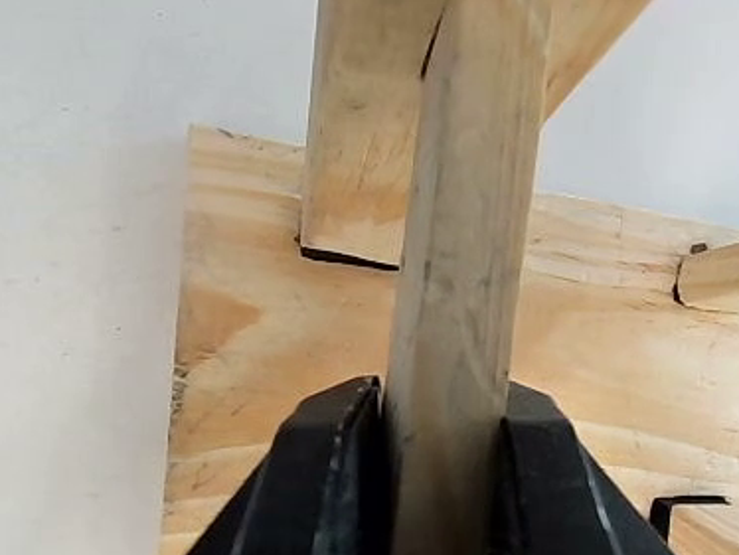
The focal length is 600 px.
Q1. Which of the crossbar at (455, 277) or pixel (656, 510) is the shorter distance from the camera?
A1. crossbar at (455, 277)

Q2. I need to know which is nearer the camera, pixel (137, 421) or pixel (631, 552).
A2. pixel (631, 552)

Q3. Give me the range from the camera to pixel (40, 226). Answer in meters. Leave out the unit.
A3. 0.174

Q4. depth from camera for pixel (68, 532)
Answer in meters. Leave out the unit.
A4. 0.168

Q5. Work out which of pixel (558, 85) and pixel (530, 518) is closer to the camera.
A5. pixel (530, 518)

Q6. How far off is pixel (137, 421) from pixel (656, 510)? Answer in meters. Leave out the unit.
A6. 0.186

